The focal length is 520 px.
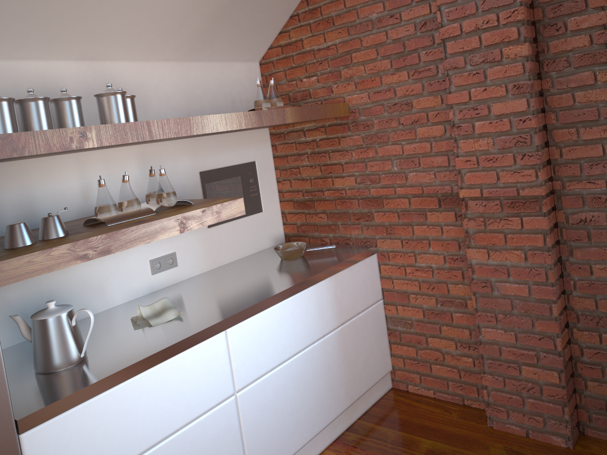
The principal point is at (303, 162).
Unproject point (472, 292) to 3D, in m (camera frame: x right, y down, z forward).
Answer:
(0.83, 0.64, 2.56)

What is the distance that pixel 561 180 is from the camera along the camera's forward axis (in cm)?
236

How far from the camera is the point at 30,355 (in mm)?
2051

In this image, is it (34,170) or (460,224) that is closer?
(34,170)

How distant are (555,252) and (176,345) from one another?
66.0 inches

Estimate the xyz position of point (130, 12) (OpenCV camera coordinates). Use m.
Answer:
(-0.81, -0.70, 2.43)

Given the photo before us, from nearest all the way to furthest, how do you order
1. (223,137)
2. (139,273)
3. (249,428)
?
(249,428) → (139,273) → (223,137)

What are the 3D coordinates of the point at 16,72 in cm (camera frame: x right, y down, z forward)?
(-125, -39, 228)

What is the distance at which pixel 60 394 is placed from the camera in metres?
1.66

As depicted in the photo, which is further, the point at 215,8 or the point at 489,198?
the point at 215,8

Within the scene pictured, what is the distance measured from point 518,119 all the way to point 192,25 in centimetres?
169

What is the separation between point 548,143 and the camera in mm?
2593

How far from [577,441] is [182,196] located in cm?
227

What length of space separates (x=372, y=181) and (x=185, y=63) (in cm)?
126

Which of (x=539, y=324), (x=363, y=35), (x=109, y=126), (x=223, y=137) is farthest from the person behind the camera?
(x=223, y=137)

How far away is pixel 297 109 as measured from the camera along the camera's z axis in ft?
8.77

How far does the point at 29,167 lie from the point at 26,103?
20.1 inches

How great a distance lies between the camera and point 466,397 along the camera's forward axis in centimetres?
281

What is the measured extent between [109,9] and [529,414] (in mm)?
2701

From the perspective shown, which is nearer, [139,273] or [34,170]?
[34,170]

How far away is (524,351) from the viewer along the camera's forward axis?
242cm

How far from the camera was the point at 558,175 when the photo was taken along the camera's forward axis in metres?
2.35

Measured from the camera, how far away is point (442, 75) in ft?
8.67
